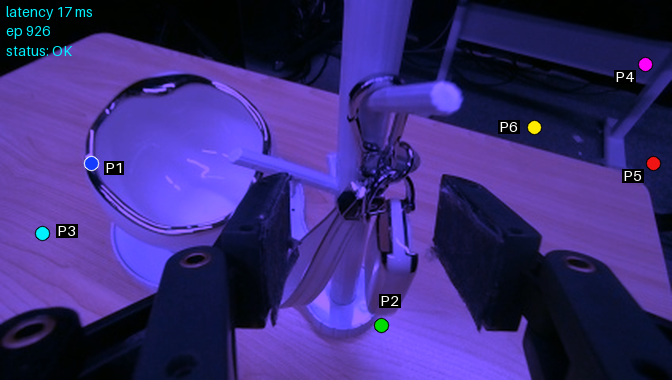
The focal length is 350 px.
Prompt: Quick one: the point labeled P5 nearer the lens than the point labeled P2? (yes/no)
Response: no

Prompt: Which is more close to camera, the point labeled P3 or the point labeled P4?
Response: The point labeled P3 is in front.

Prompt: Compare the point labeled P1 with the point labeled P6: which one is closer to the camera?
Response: The point labeled P1 is closer.

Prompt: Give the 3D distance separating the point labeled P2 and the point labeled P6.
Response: 1550 mm

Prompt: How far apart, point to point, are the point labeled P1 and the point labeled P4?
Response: My estimate is 1711 mm.

